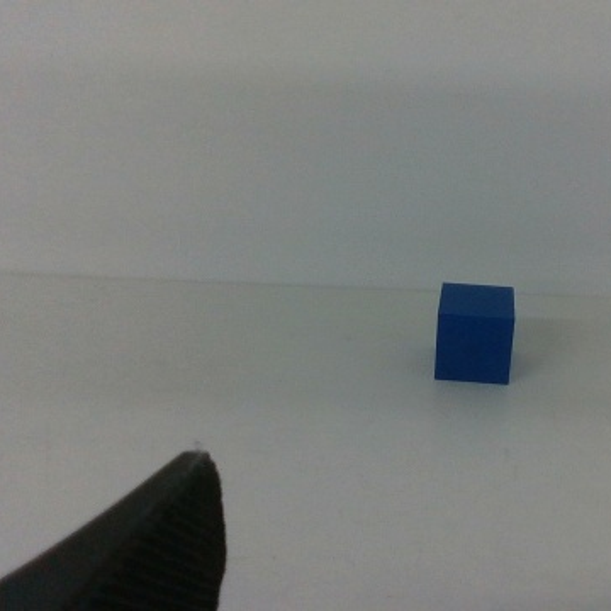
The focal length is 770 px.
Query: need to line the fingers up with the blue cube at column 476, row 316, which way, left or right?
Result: Right.
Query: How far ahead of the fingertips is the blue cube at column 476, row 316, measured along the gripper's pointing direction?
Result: 36.0cm.
